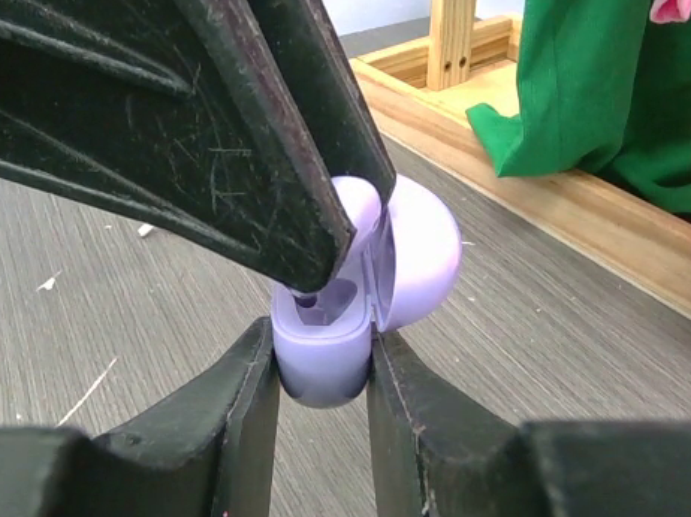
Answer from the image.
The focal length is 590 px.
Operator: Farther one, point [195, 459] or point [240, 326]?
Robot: Point [240, 326]
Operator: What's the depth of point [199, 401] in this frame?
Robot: 9.1 cm
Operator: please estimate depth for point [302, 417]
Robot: 31.6 cm
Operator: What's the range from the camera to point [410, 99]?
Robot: 50.4 cm
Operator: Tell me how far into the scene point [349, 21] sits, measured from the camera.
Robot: 82.6 cm
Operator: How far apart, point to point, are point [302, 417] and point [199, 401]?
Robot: 23.4 cm
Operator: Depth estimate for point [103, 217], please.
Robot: 46.3 cm
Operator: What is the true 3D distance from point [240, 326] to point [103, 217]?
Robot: 17.4 cm
